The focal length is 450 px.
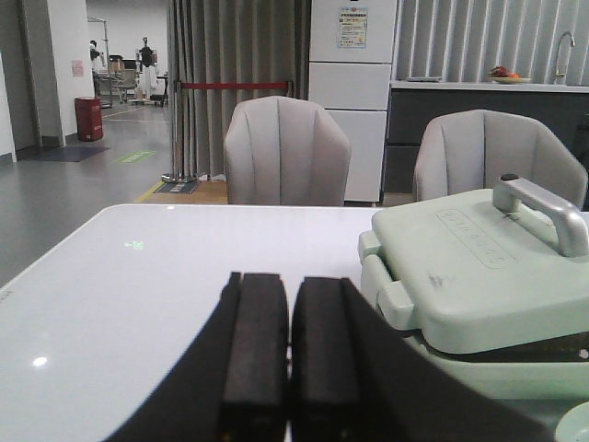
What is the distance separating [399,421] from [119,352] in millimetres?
446

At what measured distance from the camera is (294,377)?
86 mm

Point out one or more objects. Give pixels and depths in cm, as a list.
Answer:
- lid (479,267): 39.2 cm

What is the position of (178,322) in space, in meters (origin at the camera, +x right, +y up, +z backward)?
(-0.129, -0.134, -0.498)

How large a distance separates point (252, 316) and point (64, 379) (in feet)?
1.29

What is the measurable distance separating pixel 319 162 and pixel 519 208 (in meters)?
1.28

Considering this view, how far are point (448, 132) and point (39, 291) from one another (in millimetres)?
1168

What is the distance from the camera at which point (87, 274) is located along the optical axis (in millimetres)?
604

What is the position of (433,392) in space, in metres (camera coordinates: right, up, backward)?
(0.020, -0.028, -0.068)

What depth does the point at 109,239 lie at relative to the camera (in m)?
0.72

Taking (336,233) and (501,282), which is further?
(336,233)

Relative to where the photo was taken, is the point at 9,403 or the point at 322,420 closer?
the point at 322,420

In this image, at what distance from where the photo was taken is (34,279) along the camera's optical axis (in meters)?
0.59

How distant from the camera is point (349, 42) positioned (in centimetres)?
311.8

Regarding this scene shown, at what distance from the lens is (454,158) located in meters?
1.37

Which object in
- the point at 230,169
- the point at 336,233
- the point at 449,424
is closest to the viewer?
the point at 449,424

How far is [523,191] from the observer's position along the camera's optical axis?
43.7cm

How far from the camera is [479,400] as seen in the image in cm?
6.6
